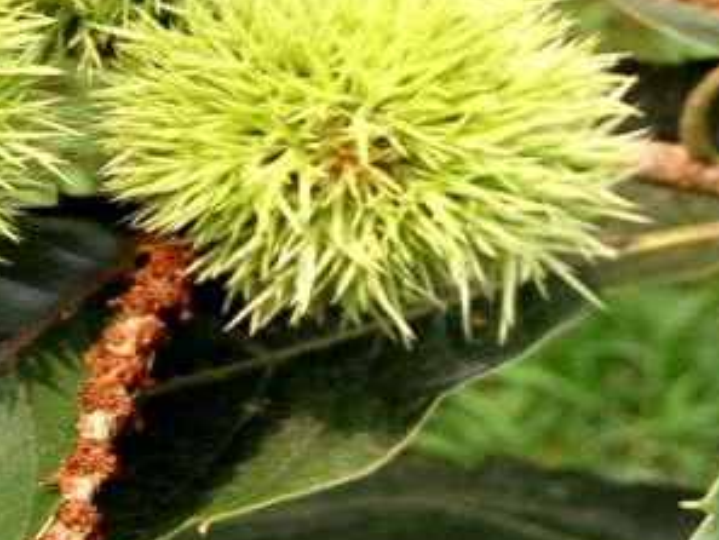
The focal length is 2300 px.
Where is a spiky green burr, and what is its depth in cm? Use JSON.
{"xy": [371, 129], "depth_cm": 26.6}
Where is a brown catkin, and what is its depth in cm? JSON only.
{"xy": [93, 470], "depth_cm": 23.8}
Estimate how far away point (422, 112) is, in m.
0.270
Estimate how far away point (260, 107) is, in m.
0.269
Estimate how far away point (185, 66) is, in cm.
27.5
